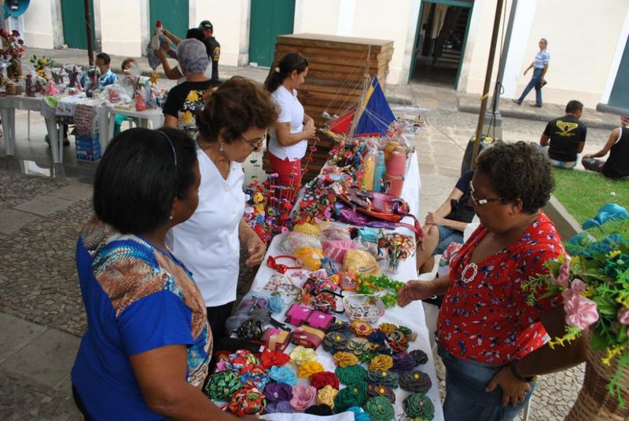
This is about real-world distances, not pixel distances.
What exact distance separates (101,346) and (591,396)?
4.23 feet

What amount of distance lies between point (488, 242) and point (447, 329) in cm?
38

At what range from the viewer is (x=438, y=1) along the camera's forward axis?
1361 centimetres

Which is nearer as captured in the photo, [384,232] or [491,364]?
[491,364]

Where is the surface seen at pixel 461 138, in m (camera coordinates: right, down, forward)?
(2.97, -1.45, 9.55)

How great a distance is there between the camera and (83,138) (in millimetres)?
6184

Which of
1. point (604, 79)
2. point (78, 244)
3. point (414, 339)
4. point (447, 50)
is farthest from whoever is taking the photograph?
point (447, 50)

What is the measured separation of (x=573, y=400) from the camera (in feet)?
9.85

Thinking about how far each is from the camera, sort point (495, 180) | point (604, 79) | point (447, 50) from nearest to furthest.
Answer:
point (495, 180), point (604, 79), point (447, 50)

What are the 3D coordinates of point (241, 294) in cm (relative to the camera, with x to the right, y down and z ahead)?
(-57, 66, 374)

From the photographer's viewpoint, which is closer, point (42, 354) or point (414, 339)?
point (414, 339)

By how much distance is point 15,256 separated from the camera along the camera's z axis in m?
3.96

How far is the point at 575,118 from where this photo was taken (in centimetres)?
718

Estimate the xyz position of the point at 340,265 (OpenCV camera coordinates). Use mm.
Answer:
(150, 311, 2693)

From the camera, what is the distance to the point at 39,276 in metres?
3.72

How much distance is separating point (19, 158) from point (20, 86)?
94cm

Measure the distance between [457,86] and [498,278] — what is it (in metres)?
13.6

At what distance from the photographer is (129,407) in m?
1.20

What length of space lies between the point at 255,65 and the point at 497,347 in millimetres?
14523

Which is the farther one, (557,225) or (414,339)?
(557,225)

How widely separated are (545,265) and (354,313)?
98 centimetres

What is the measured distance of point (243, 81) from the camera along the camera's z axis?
6.87 feet

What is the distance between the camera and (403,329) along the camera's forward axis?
212 cm
